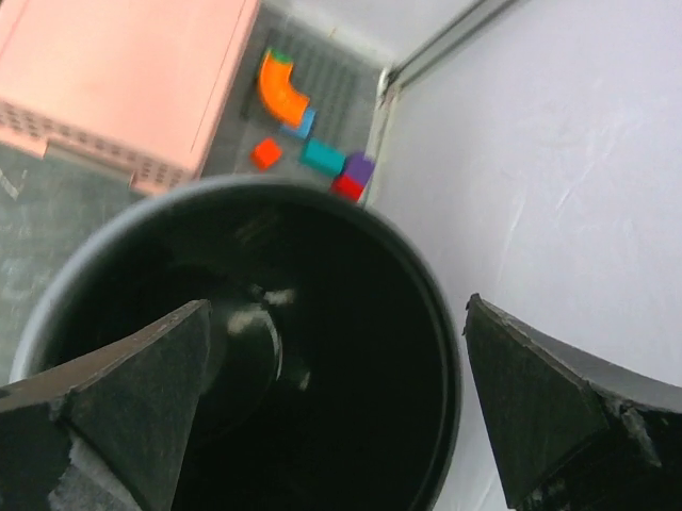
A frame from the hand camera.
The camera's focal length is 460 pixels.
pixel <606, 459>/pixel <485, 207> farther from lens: pixel <485, 207>
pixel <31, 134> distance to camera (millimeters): 434
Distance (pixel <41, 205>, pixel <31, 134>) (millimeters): 68
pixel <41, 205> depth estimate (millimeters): 451
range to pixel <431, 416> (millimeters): 297
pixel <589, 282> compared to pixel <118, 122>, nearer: pixel <589, 282>
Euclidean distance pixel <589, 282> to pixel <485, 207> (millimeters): 140
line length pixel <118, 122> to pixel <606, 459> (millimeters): 446
